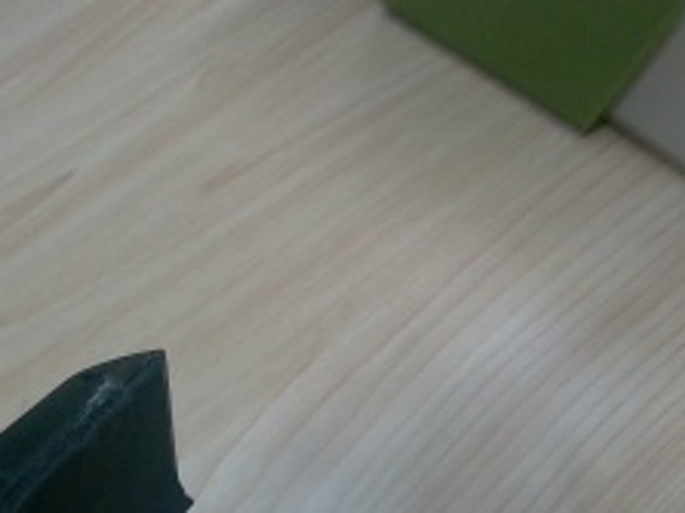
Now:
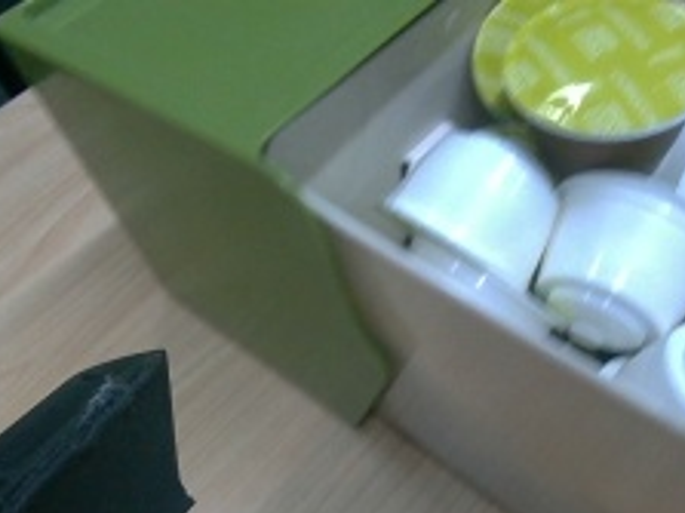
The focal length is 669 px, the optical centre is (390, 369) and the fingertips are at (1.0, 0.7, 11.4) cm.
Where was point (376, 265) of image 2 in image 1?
out of view
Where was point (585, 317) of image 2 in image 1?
out of view
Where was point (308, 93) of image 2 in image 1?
out of view
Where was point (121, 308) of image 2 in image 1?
[332, 21]
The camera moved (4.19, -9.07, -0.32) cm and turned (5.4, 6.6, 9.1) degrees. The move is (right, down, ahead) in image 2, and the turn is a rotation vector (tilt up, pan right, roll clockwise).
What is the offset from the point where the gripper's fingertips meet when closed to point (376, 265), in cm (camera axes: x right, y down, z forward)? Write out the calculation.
Same point in image 1: out of view, so can't triangulate
Estimated depth ~ 15.1 cm
Right of the camera = (x - centre x) * depth / focal length = (376 - 390) * 15.1 / 669 = -0.3 cm
Down from the camera = (y - centre y) * depth / focal length = (265 - 369) * 15.1 / 669 = -2.3 cm
Offset = (right, down, depth) - fingertips = (-0.3, -2.3, 15.1) - (1.0, 0.7, 11.4) = (-1.3, -3.0, 3.7) cm
If I closed now, would that point be between the fingertips? no
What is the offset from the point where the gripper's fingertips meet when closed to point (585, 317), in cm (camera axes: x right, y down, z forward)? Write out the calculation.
Same point in image 1: out of view, so can't triangulate
Estimated depth ~ 17.6 cm
Right of the camera = (x - centre x) * depth / focal length = (585 - 390) * 17.6 / 669 = 5.1 cm
Down from the camera = (y - centre y) * depth / focal length = (317 - 369) * 17.6 / 669 = -1.4 cm
Offset = (right, down, depth) - fingertips = (5.1, -1.4, 17.6) - (1.0, 0.7, 11.4) = (4.1, -2.1, 6.2) cm
If I closed now, would that point be between the fingertips? no
